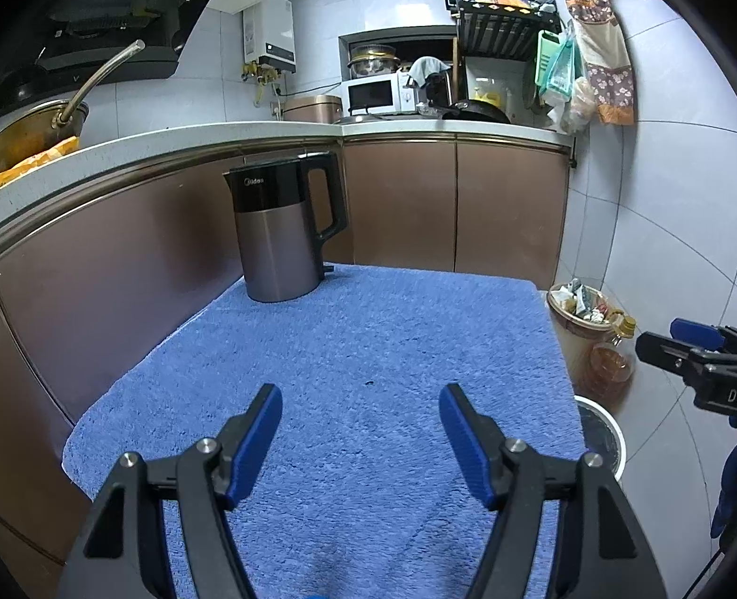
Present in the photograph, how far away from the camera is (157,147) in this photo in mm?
330

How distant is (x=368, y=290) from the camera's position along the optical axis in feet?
1.647

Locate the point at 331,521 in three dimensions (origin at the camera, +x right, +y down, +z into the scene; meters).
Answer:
(-0.028, 0.170, 0.174)

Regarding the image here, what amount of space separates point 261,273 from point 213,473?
0.442 m

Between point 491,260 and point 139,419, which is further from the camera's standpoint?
point 491,260

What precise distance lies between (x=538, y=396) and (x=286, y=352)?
0.314 meters

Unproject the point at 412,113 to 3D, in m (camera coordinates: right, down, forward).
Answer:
(0.238, -1.002, 1.312)

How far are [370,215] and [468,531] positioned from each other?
1143 millimetres

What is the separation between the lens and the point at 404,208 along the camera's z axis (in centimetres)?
111.4

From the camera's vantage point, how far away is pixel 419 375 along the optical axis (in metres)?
0.314

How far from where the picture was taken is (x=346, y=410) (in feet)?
0.912

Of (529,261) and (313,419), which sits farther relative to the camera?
(529,261)

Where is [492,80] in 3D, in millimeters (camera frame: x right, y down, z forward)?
(660, -1167, 1101)

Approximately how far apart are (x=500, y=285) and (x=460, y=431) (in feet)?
1.501

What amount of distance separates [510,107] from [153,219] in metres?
1.583

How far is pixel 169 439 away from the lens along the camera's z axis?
0.233m

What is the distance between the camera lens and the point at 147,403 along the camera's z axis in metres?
0.275

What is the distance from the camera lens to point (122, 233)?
31.1cm

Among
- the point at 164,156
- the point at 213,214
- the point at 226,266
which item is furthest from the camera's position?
the point at 226,266

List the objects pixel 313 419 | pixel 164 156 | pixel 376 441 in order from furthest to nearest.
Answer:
pixel 164 156
pixel 313 419
pixel 376 441

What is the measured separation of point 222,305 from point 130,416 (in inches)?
10.87

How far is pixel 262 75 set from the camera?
1142 mm

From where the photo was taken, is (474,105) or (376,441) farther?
(474,105)
